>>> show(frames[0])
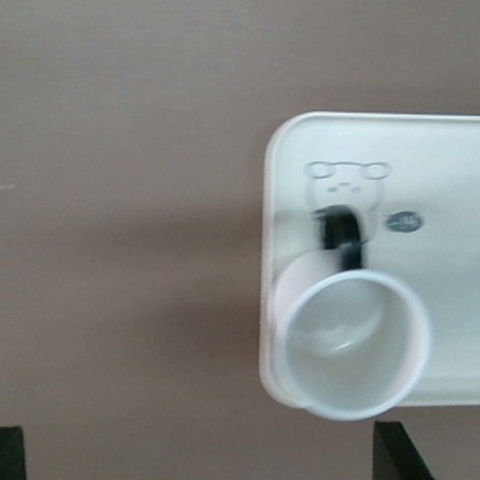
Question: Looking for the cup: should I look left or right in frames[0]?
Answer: right

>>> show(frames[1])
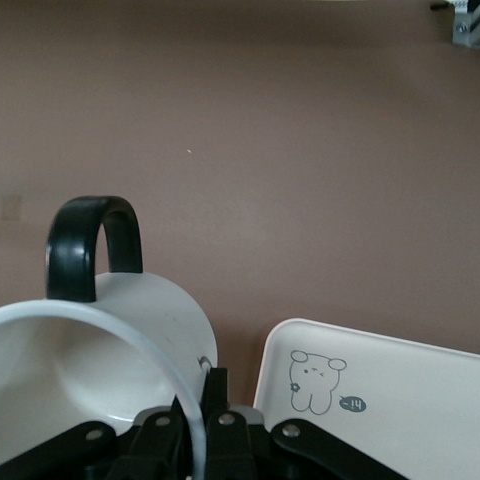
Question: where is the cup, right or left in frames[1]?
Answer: left

